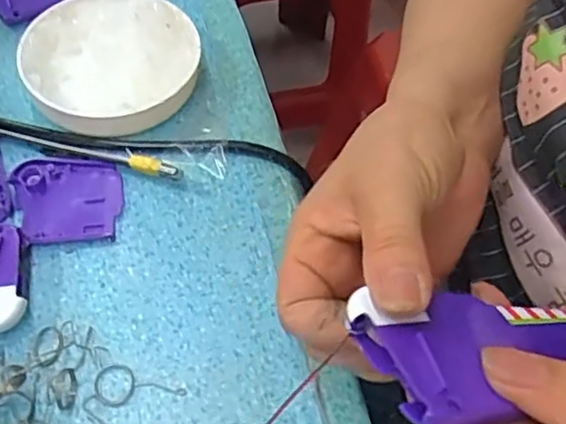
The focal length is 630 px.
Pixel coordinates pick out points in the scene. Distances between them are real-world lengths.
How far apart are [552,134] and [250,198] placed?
0.147 metres

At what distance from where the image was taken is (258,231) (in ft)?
1.108

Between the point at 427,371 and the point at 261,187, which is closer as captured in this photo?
the point at 427,371

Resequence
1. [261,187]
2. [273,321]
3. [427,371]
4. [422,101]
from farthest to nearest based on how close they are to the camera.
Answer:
[261,187], [273,321], [422,101], [427,371]

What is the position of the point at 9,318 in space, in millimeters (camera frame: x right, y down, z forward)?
(-128, 50, 281)

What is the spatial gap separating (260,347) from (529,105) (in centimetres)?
16.4

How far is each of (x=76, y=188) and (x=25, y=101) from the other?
76 millimetres

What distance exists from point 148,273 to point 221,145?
0.085 m

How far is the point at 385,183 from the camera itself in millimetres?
246

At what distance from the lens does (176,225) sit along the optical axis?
0.333 metres

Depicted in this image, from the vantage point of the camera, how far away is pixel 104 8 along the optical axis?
0.381 meters

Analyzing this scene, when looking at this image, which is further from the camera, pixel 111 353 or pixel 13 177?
pixel 13 177

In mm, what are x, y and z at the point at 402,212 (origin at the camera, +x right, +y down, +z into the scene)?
(42, 0, 238)

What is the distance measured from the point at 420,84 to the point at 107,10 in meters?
0.206

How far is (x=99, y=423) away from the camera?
278 millimetres

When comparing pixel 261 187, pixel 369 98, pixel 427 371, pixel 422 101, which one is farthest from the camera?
pixel 369 98

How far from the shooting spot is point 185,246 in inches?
12.88

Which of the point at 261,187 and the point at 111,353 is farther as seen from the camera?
the point at 261,187

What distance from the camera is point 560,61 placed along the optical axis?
0.928ft

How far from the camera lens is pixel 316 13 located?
1.427 metres

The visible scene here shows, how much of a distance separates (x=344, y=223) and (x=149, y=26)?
191 mm

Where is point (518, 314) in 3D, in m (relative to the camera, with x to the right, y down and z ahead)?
(0.088, 0.038, 0.260)

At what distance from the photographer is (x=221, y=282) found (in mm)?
320
